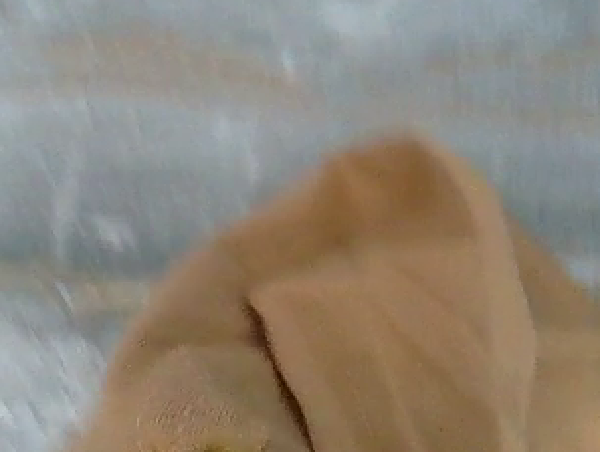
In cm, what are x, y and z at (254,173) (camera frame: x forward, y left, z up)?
(16.7, 1.0, 1.1)

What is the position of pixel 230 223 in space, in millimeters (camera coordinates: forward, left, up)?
(163, 15, 1)

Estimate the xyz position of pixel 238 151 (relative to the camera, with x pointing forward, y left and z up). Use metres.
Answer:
(0.168, 0.013, 0.016)

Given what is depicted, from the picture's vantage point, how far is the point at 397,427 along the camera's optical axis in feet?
0.460

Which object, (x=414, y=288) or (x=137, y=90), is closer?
(x=414, y=288)

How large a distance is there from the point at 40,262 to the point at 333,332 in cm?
6.6

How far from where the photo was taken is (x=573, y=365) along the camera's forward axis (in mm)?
156

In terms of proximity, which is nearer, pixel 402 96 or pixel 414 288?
pixel 414 288

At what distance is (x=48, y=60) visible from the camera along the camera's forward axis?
0.562 ft

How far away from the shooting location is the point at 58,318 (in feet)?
0.522

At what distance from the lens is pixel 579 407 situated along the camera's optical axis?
154 mm

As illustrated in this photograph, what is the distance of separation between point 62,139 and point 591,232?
0.112m

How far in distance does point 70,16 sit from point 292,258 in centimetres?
7.9

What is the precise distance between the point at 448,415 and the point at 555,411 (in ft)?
0.078

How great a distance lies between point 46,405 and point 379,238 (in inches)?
2.99

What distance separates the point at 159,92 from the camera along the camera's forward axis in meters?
0.170

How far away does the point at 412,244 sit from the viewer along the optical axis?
0.151 m

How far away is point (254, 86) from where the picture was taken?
0.560ft

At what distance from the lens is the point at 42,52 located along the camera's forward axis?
17.2cm

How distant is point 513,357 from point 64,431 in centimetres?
8.8

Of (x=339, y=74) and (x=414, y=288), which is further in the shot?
(x=339, y=74)
